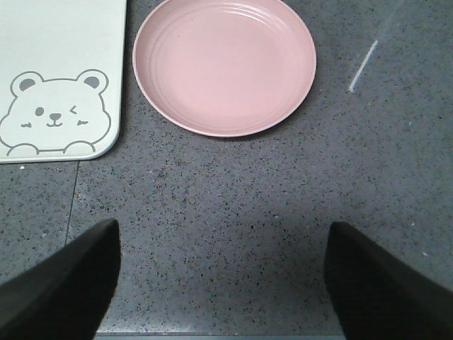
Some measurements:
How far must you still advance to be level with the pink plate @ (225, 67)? 30.9 cm.
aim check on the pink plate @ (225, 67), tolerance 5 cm Yes.
